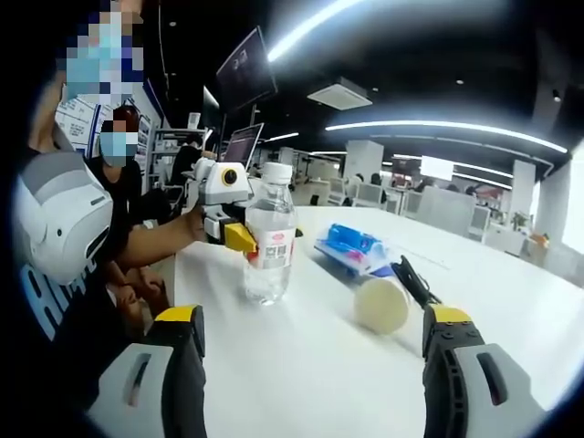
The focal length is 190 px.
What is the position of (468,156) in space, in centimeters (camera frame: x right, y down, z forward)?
(423.3, -175.4, 367.6)

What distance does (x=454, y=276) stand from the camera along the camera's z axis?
1.231 ft

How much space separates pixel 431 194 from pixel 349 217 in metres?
0.903

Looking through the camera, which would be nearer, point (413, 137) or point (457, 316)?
point (457, 316)

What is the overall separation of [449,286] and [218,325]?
434mm

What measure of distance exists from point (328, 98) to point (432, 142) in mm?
3188

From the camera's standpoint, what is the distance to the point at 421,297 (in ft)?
0.626

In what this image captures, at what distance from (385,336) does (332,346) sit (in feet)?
0.239

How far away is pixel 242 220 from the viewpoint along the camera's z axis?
0.295 meters

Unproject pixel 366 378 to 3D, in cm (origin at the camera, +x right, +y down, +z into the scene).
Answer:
(5.6, 15.7, 14.1)

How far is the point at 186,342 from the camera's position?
60 mm

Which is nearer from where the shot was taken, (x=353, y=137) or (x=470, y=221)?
(x=470, y=221)

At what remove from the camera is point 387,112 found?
363.9 cm

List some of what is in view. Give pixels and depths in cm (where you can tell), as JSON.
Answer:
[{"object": "person", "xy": [65, 229]}, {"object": "blue packet", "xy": [351, 243], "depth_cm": 37.3}, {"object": "cream cup", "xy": [381, 303], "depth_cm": 20.6}, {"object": "black cable", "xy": [416, 280]}]

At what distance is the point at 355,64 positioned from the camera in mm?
2236

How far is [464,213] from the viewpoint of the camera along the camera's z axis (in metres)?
1.068

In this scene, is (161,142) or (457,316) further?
(161,142)

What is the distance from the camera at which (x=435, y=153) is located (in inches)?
167.47
